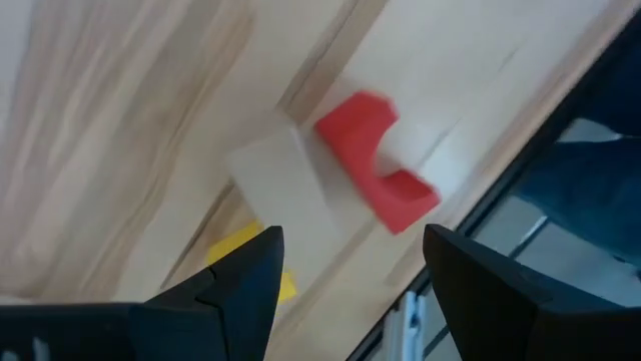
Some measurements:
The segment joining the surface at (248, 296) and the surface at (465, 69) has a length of 6.2 inches.
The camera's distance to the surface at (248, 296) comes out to 2.8 inches.
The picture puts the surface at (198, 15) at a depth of 4.8 inches.
